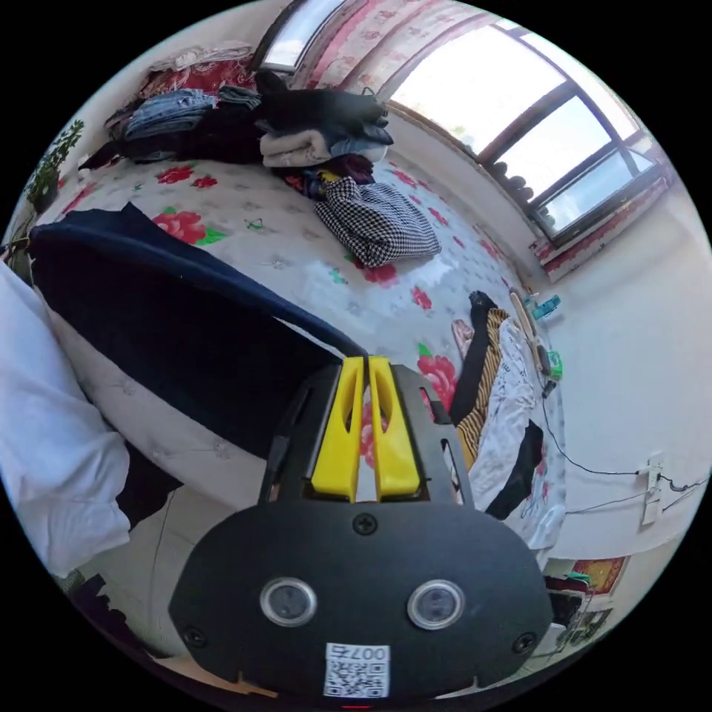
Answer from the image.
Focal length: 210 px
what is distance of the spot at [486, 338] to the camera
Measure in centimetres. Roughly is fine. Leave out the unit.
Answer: 60
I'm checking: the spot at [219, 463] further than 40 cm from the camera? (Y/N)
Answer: N
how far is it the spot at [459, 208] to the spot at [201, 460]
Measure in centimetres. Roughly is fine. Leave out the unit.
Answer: 186
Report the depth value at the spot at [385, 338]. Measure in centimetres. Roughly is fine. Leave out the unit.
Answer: 45
